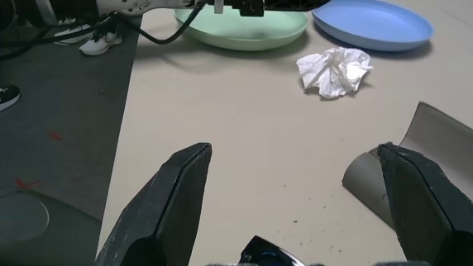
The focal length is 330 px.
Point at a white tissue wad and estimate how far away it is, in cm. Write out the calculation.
Pixel: (336, 69)
Endpoints: (330, 48), (343, 95)
Apparent size = sqrt((343 - 330)^2 + (95 - 48)^2) = 49 px
Real size: about 5.2 cm
Distance = focal length * real size / apparent size = 330 * 5.2 / 49 = 35.0 cm
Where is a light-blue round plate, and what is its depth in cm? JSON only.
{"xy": [366, 23], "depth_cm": 52.8}
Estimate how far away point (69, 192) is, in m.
1.032
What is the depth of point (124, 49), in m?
1.805
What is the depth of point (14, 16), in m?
0.301
